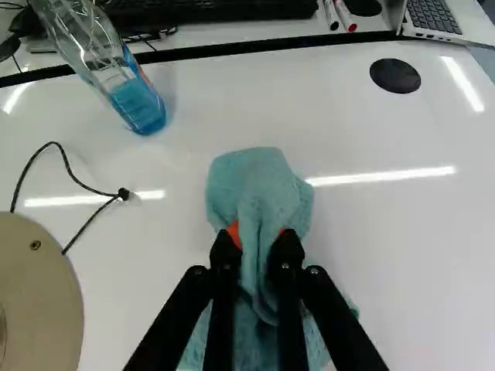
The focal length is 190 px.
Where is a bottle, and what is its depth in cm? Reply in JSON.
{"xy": [85, 38], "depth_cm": 18.0}
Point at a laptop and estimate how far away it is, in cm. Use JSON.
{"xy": [451, 21], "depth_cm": 36.0}
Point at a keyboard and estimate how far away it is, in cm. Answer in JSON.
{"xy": [430, 15], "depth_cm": 36.5}
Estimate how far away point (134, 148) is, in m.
0.290
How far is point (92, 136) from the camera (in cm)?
30.0
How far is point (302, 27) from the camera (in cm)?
37.7
